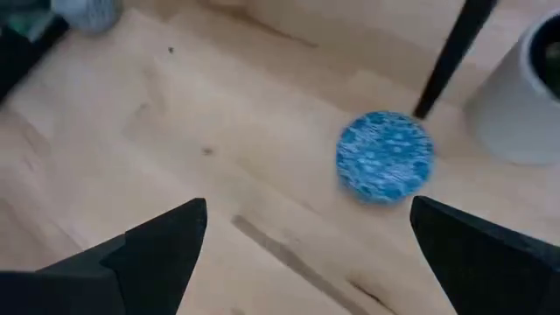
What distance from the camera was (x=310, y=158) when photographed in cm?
23.7

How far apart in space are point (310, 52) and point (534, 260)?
0.804ft

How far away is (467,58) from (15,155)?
46.3cm

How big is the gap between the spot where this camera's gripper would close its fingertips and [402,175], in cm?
9.5

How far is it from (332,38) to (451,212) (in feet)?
0.735

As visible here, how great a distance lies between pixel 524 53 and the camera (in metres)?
0.152

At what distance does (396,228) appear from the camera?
0.207m

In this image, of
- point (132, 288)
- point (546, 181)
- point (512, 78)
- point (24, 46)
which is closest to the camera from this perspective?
point (132, 288)

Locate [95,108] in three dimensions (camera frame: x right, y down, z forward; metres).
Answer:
(-0.202, -0.056, 0.306)

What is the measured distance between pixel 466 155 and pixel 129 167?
293mm

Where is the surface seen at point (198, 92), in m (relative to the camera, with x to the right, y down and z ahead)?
(-0.083, -0.067, 0.283)

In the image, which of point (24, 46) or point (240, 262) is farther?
point (24, 46)

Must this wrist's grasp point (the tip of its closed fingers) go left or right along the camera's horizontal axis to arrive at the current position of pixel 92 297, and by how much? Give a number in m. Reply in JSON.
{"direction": "left", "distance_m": 0.045}

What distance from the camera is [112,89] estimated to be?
1.012 feet

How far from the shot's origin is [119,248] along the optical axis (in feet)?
0.215

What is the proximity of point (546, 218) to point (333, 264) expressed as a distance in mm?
147

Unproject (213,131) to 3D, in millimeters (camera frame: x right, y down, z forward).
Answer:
(-63, -26, 265)

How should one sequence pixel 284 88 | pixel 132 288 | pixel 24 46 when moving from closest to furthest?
pixel 132 288 → pixel 284 88 → pixel 24 46

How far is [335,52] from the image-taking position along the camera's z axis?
0.264 m

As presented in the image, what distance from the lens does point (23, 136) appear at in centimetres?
31.5

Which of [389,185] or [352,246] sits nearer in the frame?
[389,185]

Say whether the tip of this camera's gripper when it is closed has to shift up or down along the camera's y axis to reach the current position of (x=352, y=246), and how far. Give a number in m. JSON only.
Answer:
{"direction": "down", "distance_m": 0.046}

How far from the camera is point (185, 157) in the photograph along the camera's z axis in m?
0.262

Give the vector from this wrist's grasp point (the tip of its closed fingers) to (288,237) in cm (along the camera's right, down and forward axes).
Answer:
(-0.5, 4.2, 11.2)

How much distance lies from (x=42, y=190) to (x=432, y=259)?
0.352 meters

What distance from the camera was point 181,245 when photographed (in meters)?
0.085

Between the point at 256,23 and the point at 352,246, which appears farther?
the point at 256,23
